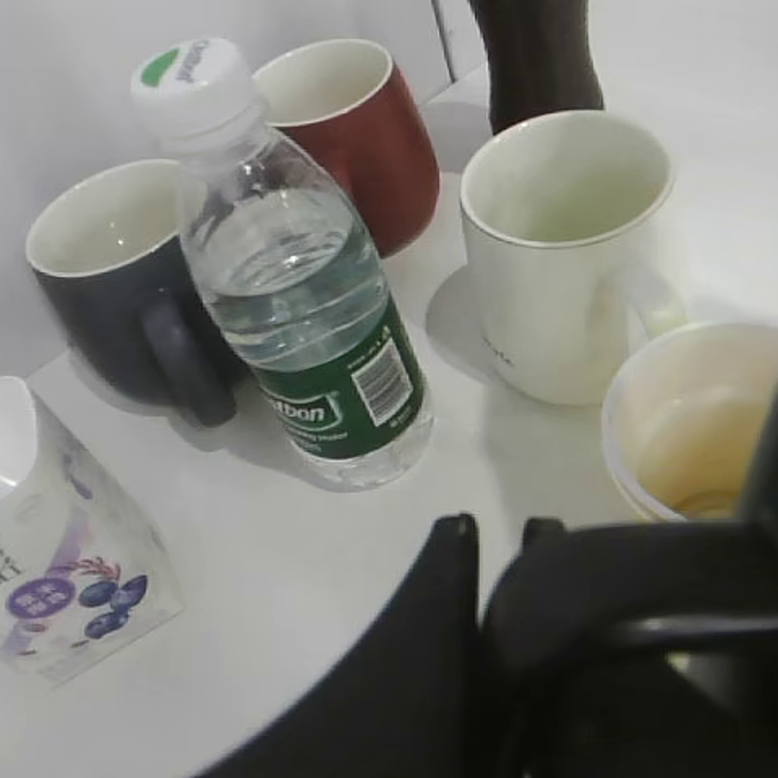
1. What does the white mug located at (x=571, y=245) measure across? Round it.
About 7 cm
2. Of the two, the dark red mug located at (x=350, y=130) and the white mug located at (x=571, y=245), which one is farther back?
The dark red mug
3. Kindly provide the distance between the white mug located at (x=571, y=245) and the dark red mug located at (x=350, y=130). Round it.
About 15 cm
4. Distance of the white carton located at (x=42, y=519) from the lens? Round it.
About 24 cm
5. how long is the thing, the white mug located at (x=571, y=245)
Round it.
About 12 cm
